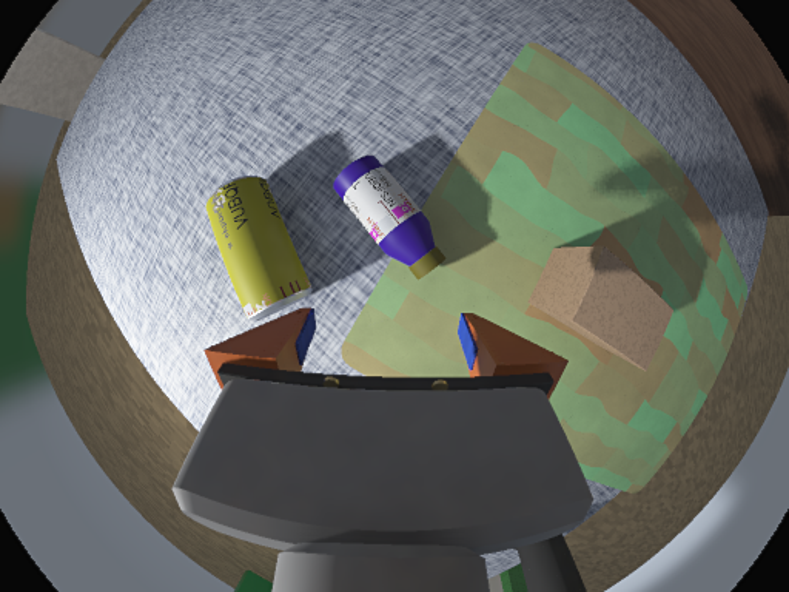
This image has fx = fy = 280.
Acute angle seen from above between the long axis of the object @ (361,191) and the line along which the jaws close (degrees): 50 deg
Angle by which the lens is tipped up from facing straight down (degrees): 9 deg
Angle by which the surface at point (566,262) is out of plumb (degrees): 0 deg
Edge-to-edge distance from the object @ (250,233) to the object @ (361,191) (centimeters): 5.5 cm
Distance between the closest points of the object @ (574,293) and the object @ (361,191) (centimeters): 9.4 cm
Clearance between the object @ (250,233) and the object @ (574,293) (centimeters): 20.1 cm
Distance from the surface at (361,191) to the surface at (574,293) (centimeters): 17.9 cm
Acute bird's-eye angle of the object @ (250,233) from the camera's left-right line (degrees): 65 deg
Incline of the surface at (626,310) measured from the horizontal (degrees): 0 deg
